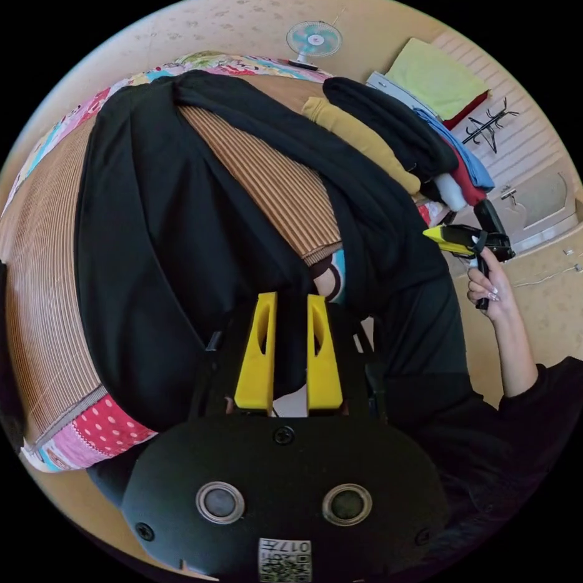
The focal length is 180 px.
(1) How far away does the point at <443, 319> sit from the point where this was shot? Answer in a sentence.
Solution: Along the camera's viewing axis, the point at <443, 319> is 26.4 cm out.
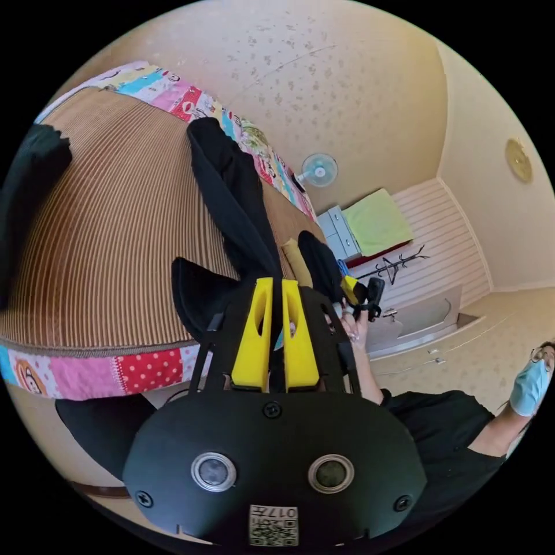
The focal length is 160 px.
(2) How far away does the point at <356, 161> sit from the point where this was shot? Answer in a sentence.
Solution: Along the camera's viewing axis, the point at <356, 161> is 157.3 cm out.
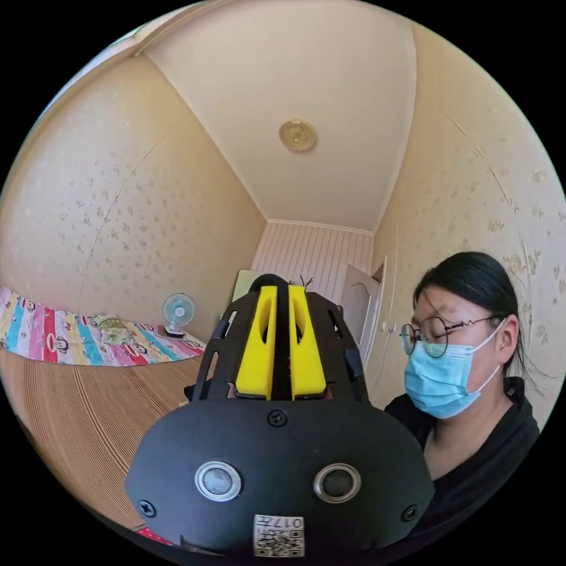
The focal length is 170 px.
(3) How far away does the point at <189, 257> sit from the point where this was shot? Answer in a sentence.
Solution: Along the camera's viewing axis, the point at <189, 257> is 188.8 cm out.
